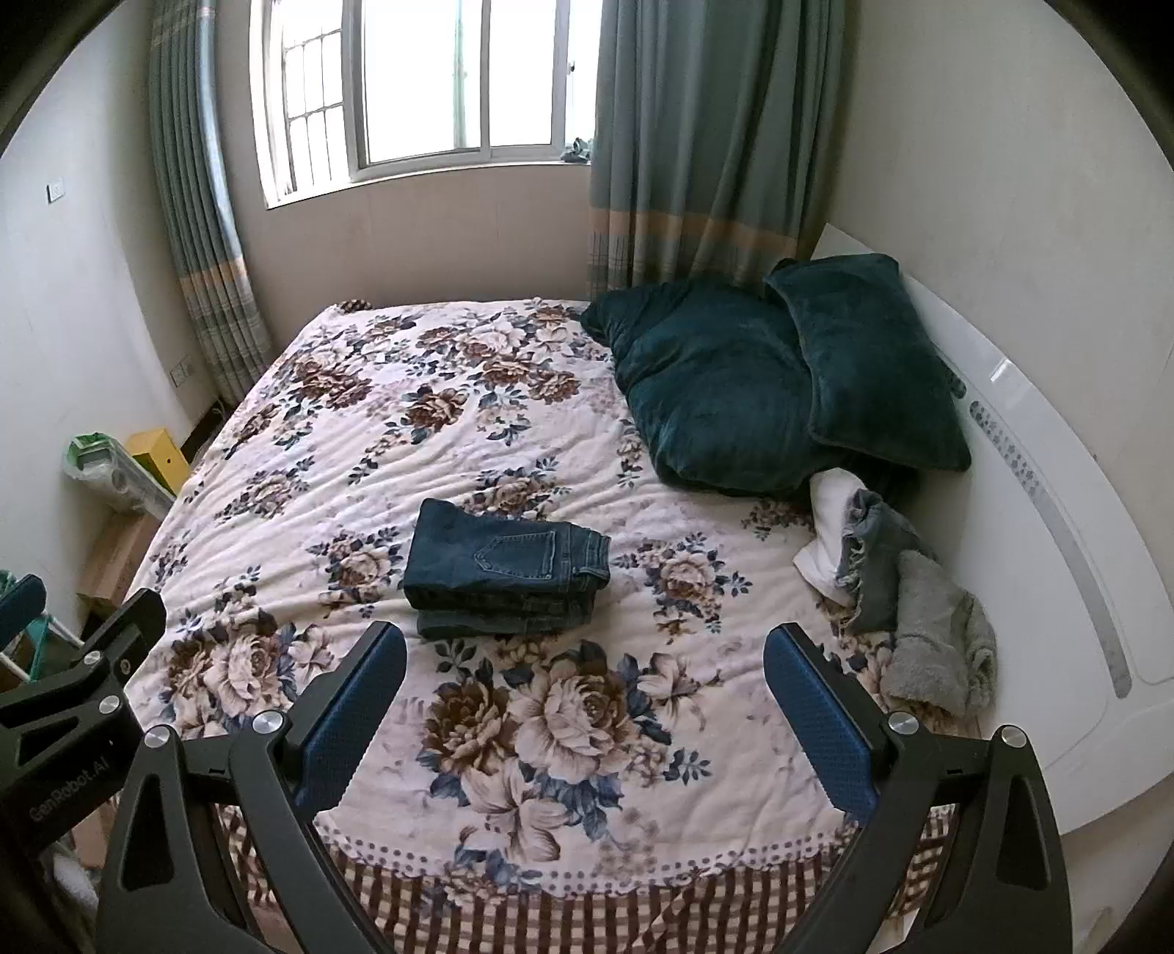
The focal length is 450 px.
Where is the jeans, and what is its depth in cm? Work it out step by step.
Pixel: (478, 574)
Edge pixels: (407, 564), (595, 597)
Apparent size = √((595 − 407)² + (597 − 564)²) = 191 px
Real size ≈ 29.6 cm
Depth = focal length × real size / apparent size = 450 × 29.6 / 191 = 69.7 cm
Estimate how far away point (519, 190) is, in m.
1.34
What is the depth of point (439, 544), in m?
0.70
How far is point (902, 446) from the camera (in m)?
0.72
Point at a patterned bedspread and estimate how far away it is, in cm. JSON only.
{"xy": [613, 783], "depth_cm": 53.3}
